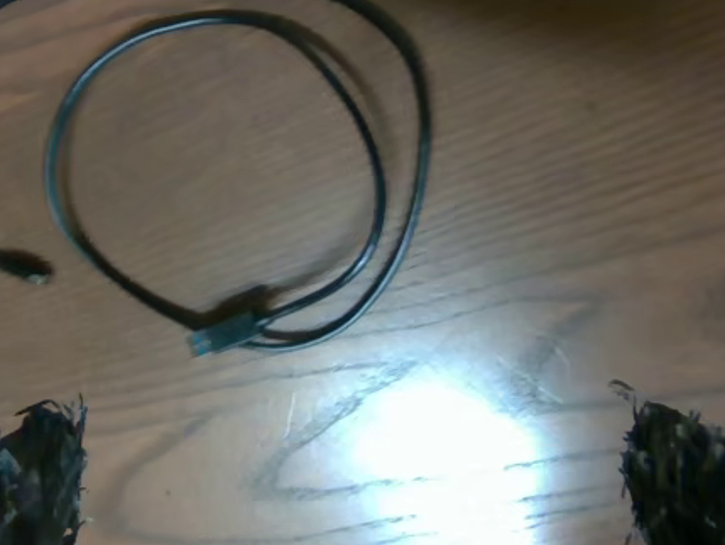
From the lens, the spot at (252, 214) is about 0.258 metres away.
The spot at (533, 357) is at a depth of 0.255 metres.
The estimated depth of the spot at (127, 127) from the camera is 0.257 metres.
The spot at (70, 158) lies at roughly 0.263 metres from the camera.
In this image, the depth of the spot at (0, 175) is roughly 0.270 metres.
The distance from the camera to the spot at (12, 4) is 0.251 metres.
